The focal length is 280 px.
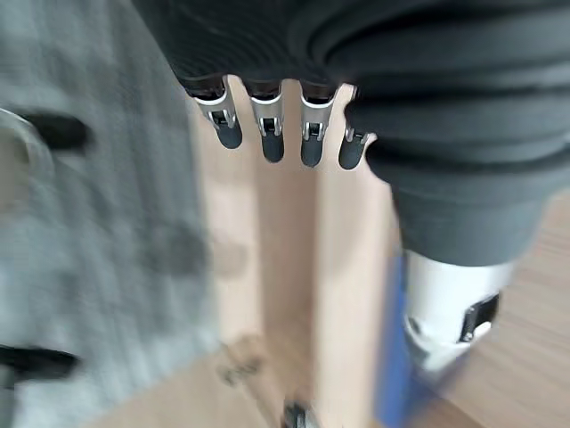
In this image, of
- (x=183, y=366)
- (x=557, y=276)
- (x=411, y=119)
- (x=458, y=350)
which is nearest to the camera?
(x=411, y=119)

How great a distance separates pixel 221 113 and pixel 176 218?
554 mm

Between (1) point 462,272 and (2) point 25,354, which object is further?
(2) point 25,354

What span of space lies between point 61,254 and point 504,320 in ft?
2.685

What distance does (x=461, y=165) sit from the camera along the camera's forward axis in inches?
1.93

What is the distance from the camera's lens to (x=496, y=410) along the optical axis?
0.493m

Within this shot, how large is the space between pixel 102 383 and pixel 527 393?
862 mm

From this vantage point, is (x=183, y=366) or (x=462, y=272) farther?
(x=183, y=366)

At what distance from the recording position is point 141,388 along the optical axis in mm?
638

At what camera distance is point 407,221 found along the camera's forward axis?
0.062 metres

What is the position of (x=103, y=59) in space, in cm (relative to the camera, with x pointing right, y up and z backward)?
(-33.6, 30.5, -49.9)

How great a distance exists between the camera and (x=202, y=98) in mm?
134

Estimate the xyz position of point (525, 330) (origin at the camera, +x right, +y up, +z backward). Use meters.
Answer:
(0.379, -0.164, -0.447)

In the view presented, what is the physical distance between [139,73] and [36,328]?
0.542 m

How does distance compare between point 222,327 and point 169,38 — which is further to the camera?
point 222,327

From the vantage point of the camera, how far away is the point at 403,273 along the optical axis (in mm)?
74

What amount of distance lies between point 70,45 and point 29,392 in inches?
26.84

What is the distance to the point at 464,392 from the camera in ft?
1.760

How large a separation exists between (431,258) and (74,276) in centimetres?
69.5

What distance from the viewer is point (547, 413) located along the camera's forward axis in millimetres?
427

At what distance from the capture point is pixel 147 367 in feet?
2.319

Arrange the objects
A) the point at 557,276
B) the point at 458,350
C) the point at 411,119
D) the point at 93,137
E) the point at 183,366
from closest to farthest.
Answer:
the point at 411,119, the point at 458,350, the point at 557,276, the point at 93,137, the point at 183,366

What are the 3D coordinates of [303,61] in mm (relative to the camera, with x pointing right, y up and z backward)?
(3, 39, -64)
